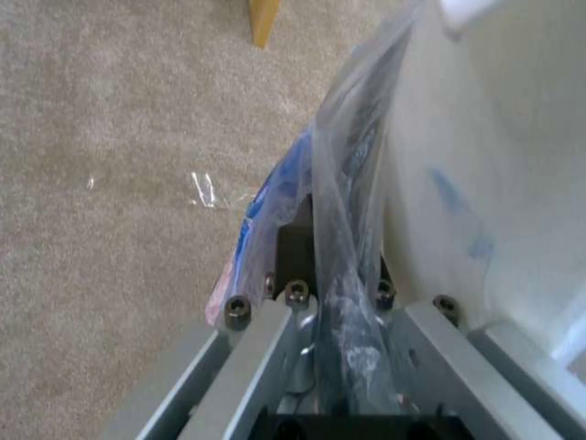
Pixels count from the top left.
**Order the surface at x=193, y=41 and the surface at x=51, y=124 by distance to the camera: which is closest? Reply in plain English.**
The surface at x=51, y=124, it seems.

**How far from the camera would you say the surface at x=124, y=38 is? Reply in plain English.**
Roughly 54 centimeters from the viewpoint.

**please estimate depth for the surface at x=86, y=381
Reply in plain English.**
Estimated at 37 centimeters.

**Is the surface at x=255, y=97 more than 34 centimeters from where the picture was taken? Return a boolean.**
true

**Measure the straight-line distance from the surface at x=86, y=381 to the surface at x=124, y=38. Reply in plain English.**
About 44 centimeters apart.

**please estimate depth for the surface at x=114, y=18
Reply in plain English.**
About 54 centimeters from the camera.

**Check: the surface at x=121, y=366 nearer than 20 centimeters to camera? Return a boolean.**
false

